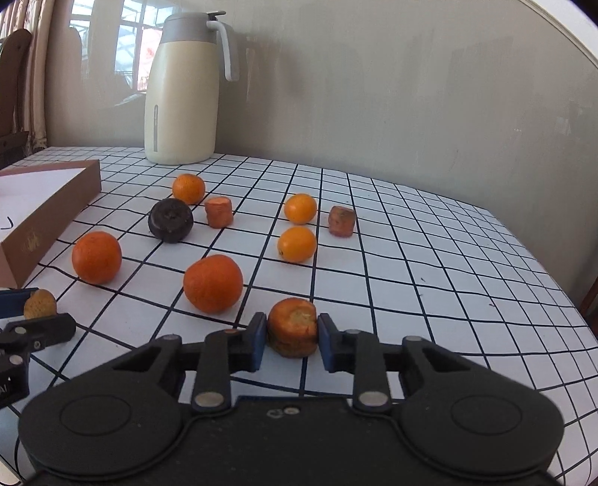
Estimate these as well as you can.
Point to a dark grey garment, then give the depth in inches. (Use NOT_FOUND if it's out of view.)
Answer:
NOT_FOUND
The orange-brown carrot chunk near column 292, row 326 or the point at column 199, row 314: which one is farther away from the camera? Reply in plain English. (Use NOT_FOUND if it's out of view.)
Answer:
As for the orange-brown carrot chunk near column 292, row 326 and the point at column 199, row 314, the farther away is the point at column 199, row 314.
closer to camera: the point at column 439, row 331 or the point at column 329, row 155? Reply in plain English.
Answer:
Of the point at column 329, row 155 and the point at column 439, row 331, the one nearer the lens is the point at column 439, row 331.
the depth at the point at column 285, row 77, in inches? Reply in plain English.
Answer:
Along the camera's viewing axis, the point at column 285, row 77 is 17.7 inches out.
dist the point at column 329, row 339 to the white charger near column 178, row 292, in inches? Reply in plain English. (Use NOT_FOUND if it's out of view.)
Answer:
NOT_FOUND
